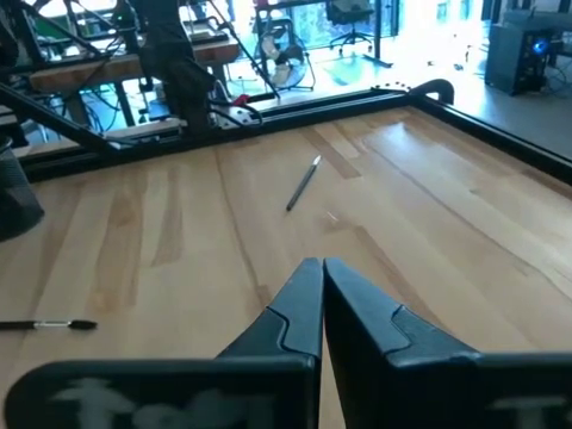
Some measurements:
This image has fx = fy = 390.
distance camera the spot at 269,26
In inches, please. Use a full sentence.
The depth of the spot at 269,26 is 158.7 inches.
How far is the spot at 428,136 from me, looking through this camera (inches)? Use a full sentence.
The depth of the spot at 428,136 is 21.9 inches.
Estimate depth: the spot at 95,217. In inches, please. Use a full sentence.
The distance between the camera and the spot at 95,217 comes out to 18.4 inches.
